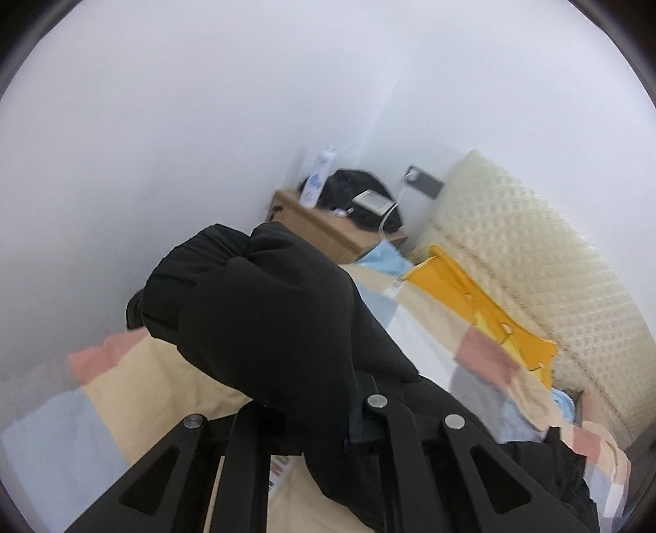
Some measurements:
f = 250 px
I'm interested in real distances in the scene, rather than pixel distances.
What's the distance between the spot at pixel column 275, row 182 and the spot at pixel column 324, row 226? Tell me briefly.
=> Just about 0.261 meters.
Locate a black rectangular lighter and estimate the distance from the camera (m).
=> This photo doesn't show any black rectangular lighter.
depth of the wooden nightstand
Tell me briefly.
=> 0.786 meters, roughly.
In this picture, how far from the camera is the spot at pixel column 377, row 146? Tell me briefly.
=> I'd estimate 1.030 meters.
